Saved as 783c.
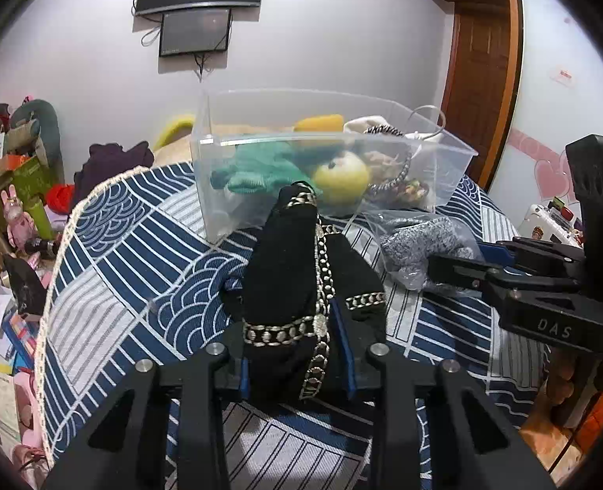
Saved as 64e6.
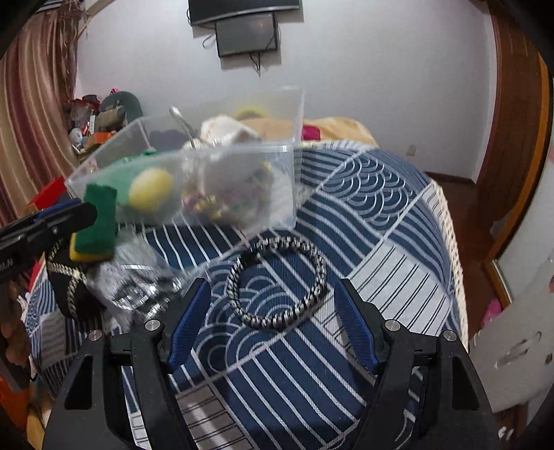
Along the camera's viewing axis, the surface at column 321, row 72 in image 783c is 130 cm out.
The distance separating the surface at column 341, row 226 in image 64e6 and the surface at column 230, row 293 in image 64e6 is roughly 9 cm.
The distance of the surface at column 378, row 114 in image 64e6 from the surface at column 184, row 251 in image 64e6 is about 161 cm.
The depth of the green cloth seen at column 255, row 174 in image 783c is 14 cm.
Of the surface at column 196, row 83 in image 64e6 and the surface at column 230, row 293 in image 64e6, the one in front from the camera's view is the surface at column 230, row 293 in image 64e6.
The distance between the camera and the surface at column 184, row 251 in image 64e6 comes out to 16 cm.
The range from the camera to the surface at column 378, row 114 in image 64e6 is 123 cm.
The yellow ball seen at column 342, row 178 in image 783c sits 16 cm from the camera.
